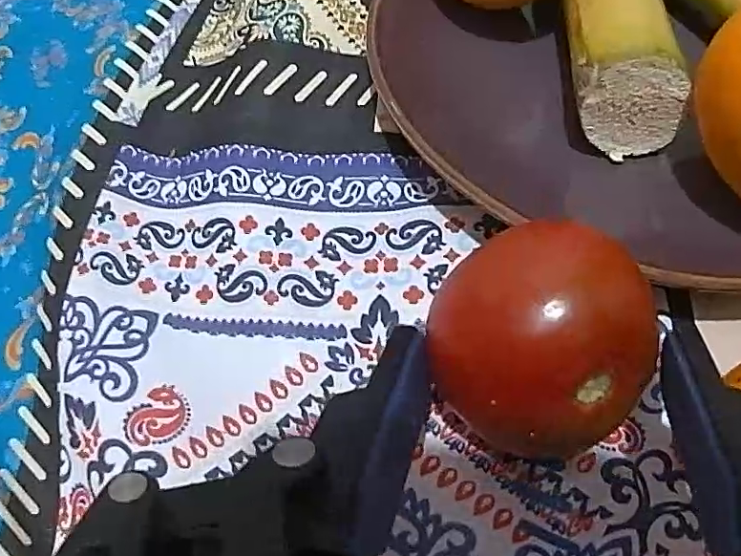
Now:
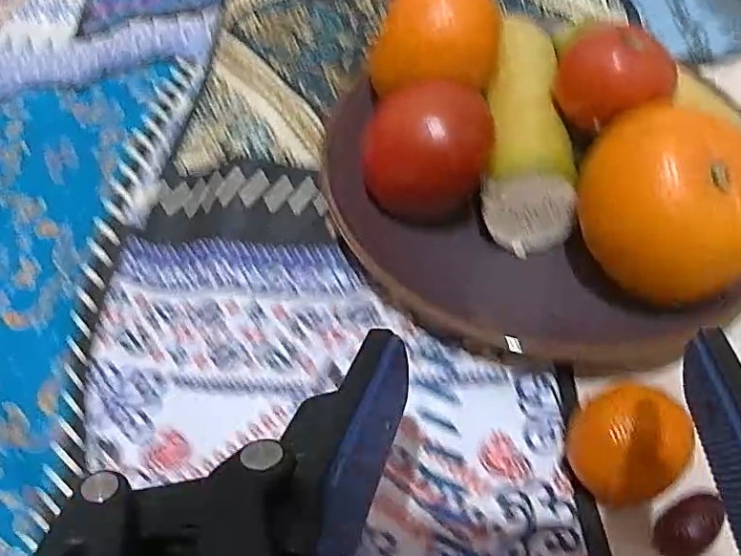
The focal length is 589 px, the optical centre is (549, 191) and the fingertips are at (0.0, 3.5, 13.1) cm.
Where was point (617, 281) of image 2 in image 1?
out of view
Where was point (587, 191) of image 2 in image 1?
[713, 83]
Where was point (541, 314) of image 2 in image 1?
[649, 233]
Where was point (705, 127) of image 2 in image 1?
out of view
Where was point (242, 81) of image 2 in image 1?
out of view
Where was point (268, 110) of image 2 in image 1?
out of view
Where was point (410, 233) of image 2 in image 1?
[486, 127]
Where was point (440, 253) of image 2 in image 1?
[525, 152]
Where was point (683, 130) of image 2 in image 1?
out of view
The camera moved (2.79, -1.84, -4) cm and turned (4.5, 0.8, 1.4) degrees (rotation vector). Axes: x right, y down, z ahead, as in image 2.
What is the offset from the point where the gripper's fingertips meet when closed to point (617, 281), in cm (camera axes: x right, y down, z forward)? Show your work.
In image 1: out of view, so can't triangulate
Depth ≈ 19.3 cm
Right of the camera = (x − centre x) × depth / focal length = (617 − 549) × 19.3 / 589 = 2.2 cm
Down from the camera = (y − centre y) × depth / focal length = (281 − 191) × 19.3 / 589 = 2.9 cm
Offset = (right, down, depth) − fingertips = (2.2, 2.9, 19.3) − (0.0, 3.5, 13.1) = (2.2, -0.6, 6.2) cm
Between the fingers? no
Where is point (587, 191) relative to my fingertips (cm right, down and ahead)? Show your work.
In image 1: (713, 83)
Lens distortion: small
Without the rotation = (713, 83) rotated by (-4.5, -0.8, -1.4) degrees = (700, 127)
Parallax in x = 700 − 587 = 113 px
Pixels from centre = 700 − 549 = 151 px
Depth = (focal length × move right − pixels from centre × move ahead) / parallax = (589 × 2.79 − 151 × (-4)) / 113 = (1643.31 − (-604)) / 113 = 2247.31 / 113 = 19.9 cm
Right of the camera = (x − centre x) × depth / focal length = (587 − 549) × 19.9 / 589 = 1.3 cm
Down from the camera = (y − centre y) × depth / focal length = (191 − 191) × 19.9 / 589 = 0.0 cm
Offset = (right, down, depth) − fingertips = (1.3, 0.0, 19.9) − (0.0, 3.5, 13.1) = (1.3, -3.5, 6.8) cm
Between the fingers? no
